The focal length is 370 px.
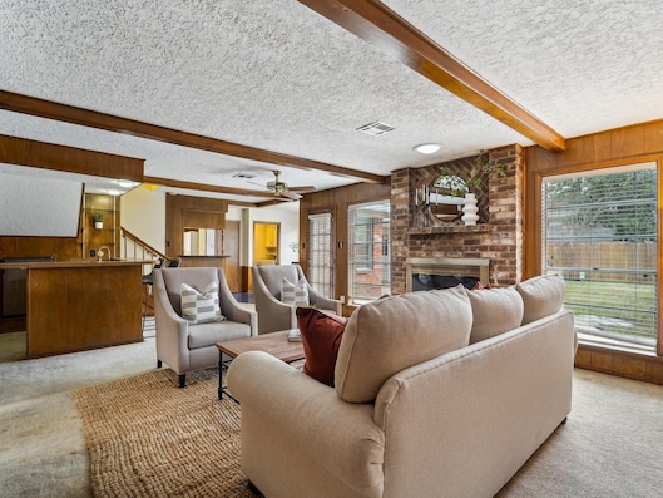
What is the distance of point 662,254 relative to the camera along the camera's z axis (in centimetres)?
319

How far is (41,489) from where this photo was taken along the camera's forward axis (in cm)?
177

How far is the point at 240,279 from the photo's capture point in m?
9.98

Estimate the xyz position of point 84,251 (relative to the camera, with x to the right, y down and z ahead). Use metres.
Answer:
(-4.29, 0.05, 6.53)

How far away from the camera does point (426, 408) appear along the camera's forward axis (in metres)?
1.22

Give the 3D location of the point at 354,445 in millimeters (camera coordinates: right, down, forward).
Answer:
(67, 569, 1054)

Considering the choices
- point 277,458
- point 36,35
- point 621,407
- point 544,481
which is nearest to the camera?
point 277,458

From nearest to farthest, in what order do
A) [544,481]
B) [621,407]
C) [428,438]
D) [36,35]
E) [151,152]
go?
1. [428,438]
2. [544,481]
3. [36,35]
4. [621,407]
5. [151,152]

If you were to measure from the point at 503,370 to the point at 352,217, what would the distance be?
16.5 ft

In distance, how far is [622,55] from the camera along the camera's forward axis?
220 cm

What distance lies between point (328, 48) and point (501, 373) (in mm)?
1986

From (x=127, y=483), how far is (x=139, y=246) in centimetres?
623

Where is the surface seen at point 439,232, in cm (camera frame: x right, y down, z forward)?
(139, -21, 469)

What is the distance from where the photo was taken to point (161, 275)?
3.52m

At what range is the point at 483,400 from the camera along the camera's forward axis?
1480 mm

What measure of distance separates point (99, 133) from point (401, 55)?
3.25 m

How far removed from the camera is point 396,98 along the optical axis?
9.46 ft

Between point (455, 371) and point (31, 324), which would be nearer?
point (455, 371)

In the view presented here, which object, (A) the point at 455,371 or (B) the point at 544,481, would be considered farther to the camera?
(B) the point at 544,481

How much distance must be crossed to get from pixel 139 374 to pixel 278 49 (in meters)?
2.94

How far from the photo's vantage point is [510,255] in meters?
3.99

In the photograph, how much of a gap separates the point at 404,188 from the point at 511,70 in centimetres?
282

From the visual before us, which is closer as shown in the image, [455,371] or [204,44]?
[455,371]
